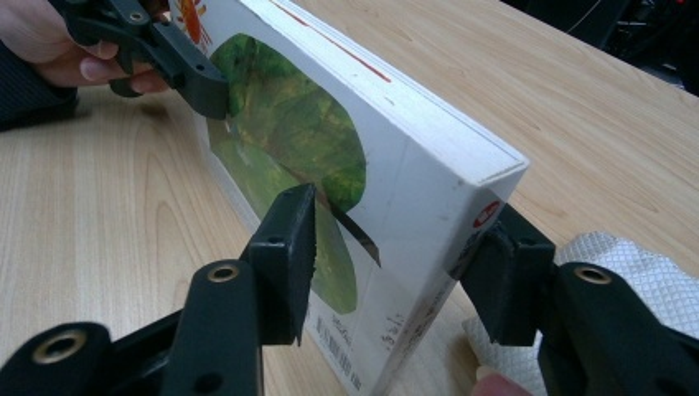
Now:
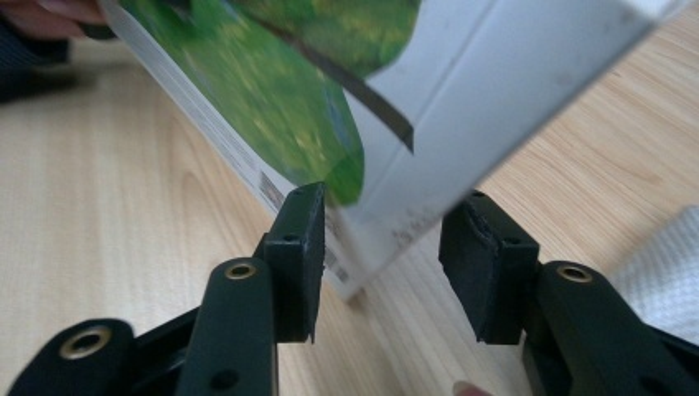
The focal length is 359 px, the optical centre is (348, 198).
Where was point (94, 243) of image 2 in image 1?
[70, 262]
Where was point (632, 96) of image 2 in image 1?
[548, 147]
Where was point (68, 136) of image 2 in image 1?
[51, 167]
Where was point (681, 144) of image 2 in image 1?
[584, 186]
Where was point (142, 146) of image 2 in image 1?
[121, 177]
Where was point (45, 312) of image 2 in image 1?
[16, 324]
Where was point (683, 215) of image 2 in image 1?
[575, 240]
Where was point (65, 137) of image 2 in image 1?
[48, 168]
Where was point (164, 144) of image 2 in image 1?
[141, 176]
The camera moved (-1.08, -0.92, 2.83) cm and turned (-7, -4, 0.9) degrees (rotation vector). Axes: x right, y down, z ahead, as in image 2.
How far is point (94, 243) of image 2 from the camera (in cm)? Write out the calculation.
In image 1: (70, 262)
Lens distortion: small
Corrected for the turn = (70, 262) rotated by (7, 4, -0.9) degrees = (112, 219)
Disparity in y = 219 - 243 = -24 px
Pixels from centre = 219 - 198 = 21 px
Depth = (focal length · move down - pixels from centre · move ahead) / disparity = (359 · (-0.92) - 21 · 2.83) / (-24) = (-330.28 - 59.43) / (-24) = -389.71 / (-24) = 16.2 cm
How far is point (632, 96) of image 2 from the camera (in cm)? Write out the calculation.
In image 1: (548, 147)
Lens distortion: small
Corrected for the turn = (548, 147) rotated by (7, 4, -0.9) degrees = (587, 94)
Disparity in x = 587 - 632 = -45 px
Pixels from centre = 587 - 348 = 239 px
Depth = (focal length · move right - pixels from centre · move ahead) / disparity = (359 · (-1.08) - 239 · 2.83) / (-45) = (-387.72 - 676.37) / (-45) = -1064.09 / (-45) = 23.6 cm
